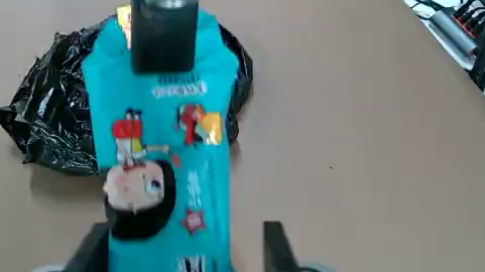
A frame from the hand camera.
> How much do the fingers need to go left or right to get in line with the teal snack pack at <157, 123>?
Left 0.5 in
